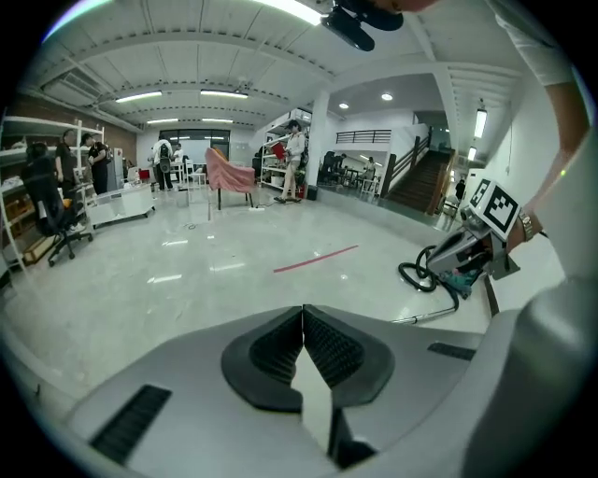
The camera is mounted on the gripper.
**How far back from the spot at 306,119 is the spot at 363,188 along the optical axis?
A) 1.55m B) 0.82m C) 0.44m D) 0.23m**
A

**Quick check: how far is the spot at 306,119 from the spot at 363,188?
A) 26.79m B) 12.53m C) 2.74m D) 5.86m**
C

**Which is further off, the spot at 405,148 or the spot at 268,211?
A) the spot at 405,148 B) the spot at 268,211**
A

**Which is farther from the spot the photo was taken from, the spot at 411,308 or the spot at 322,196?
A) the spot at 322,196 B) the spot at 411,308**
A

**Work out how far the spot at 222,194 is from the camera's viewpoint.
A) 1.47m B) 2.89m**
B

